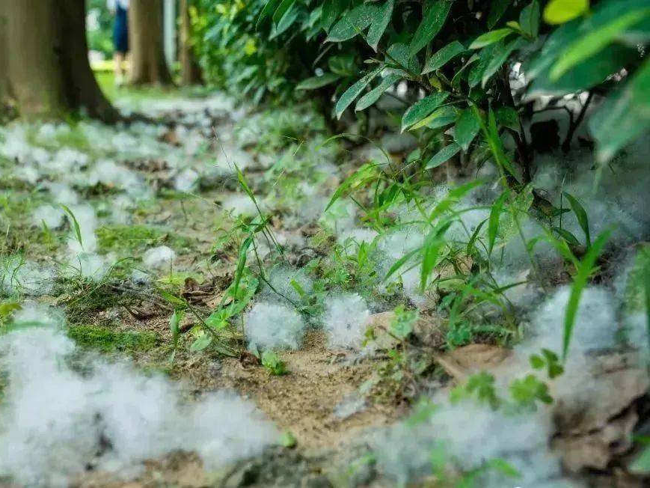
Q1. Tell me how far it is between the glossy green leaf at (354, 92) and the grass blade at (579, 287). (Unit: mm)
A1. 307

Q2. Find the distance between the glossy green leaf at (354, 92) and the camera. (Unit: mm)
A2. 885

Q3. Quick one: depth of the grass blade at (579, 287)? (Unit: mm)
A3. 645

Q4. is the camera less than 1800 mm away from point (520, 328)
A4. Yes.

Q5. distance from camera to point (334, 404)? (Unit: mm)
A5. 740

Q6. From this vantage point, how far off is point (258, 355)? (Unit: mm)
A6. 814

Q7. Let me know the depth of point (305, 337). (Unit: mm)
A7. 844

